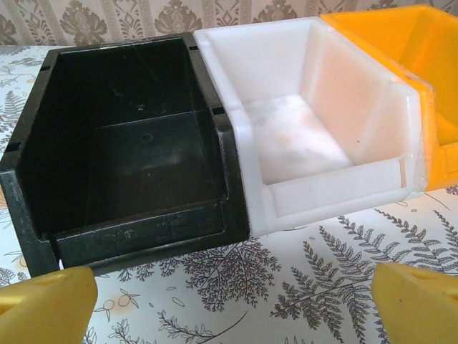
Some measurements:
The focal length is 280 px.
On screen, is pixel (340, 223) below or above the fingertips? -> above
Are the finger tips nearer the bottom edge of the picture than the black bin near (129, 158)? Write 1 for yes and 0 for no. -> 1
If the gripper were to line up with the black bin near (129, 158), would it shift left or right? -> left
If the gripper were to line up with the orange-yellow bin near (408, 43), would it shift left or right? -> right
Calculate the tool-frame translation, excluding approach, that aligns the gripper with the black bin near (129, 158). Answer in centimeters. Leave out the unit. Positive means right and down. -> (-9.1, 2.4)
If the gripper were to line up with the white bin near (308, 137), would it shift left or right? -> right
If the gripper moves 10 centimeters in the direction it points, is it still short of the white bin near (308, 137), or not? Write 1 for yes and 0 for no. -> 1
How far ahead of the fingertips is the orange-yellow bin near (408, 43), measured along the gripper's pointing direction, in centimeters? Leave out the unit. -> 25.1
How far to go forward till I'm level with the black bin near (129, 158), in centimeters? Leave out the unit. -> 16.3
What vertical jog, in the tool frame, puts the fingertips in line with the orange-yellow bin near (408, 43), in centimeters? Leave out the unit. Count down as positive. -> -7.1
